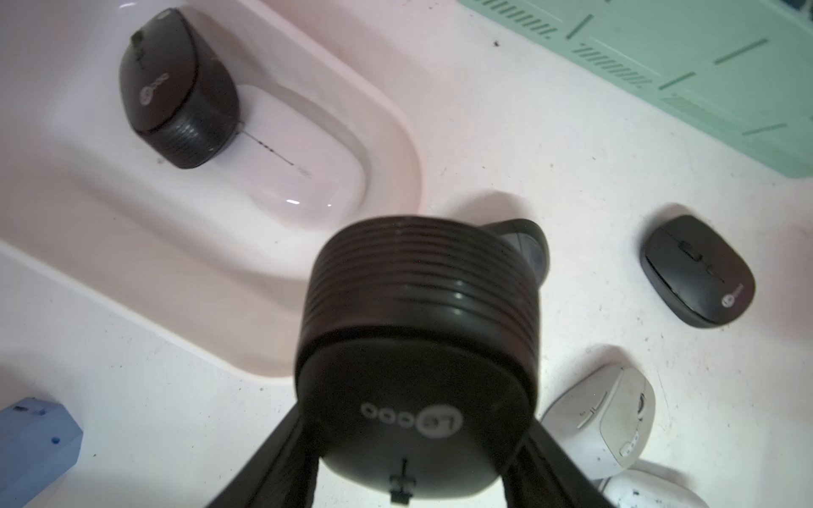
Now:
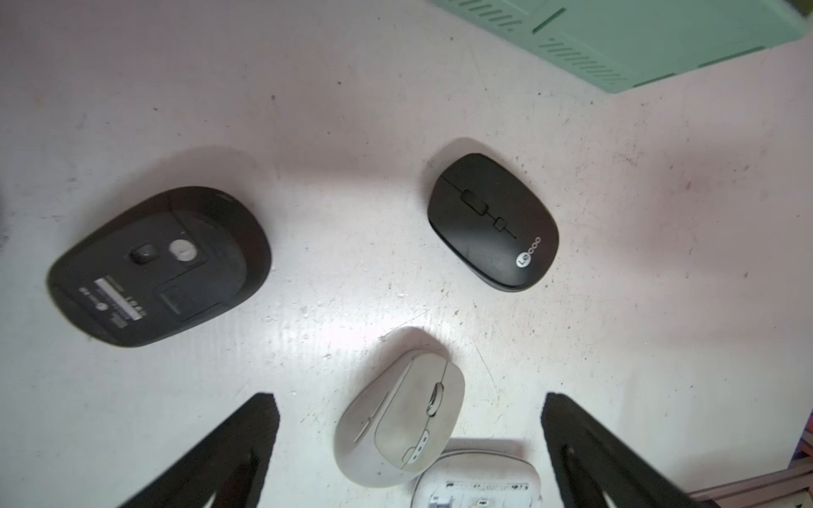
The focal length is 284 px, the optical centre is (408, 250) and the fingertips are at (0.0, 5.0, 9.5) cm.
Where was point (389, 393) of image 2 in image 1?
[608, 392]
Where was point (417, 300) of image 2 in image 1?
[618, 323]
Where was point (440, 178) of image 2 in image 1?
[658, 230]
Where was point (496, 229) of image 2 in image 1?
[708, 273]
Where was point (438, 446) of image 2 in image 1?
[642, 449]
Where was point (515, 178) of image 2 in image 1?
[719, 236]
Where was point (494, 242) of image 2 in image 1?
[704, 283]
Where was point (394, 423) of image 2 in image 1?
[616, 416]
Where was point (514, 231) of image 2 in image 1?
[723, 276]
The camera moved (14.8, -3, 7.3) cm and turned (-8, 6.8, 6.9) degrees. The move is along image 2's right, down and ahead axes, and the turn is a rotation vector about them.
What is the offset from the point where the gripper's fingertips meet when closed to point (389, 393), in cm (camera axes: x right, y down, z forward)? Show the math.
In image 1: (608, 392)
Lens distortion: small
Without the rotation = (608, 392) rotated by (8, -6.8, -6.9) degrees = (564, 318)
Disparity in x = 564 - 389 = 175 px
Pixels from centre = 564 - 408 = 156 px
Depth = (focal length * move right - pixels from centre * move ahead) / disparity = (284 * 14.8 - 156 * 7.3) / 175 = (4203.2 - 1138.8) / 175 = 3064.4 / 175 = 17.5 cm
Right of the camera ≈ -1.2 cm
Down from the camera ≈ 8.2 cm
From the fingertips = (right, down, depth) - fingertips = (-1.2, 8.2, 17.5) - (0.0, 5.0, 9.5) = (-1.2, 3.2, 8.0) cm
Would closing now pinch that exact spot? no
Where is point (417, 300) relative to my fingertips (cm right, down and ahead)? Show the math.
In image 1: (618, 323)
Lens distortion: small
Without the rotation = (618, 323) rotated by (8, -6.8, -6.9) degrees = (571, 257)
Disparity in x = 571 - 417 = 154 px
Pixels from centre = 571 - 408 = 163 px
Depth = (focal length * move right - pixels from centre * move ahead) / disparity = (284 * 14.8 - 163 * 7.3) / 154 = (4203.2 - 1189.9) / 154 = 3013.3 / 154 = 19.6 cm
Right of the camera = (x - centre x) * depth / focal length = (417 - 408) * 19.6 / 284 = 0.6 cm
Down from the camera = (y - centre y) * depth / focal length = (300 - 250) * 19.6 / 284 = 3.5 cm
From the fingertips = (right, down, depth) - fingertips = (0.6, 3.5, 19.6) - (0.0, 5.0, 9.5) = (0.6, -1.5, 10.1) cm
Would closing now pinch that exact spot? no
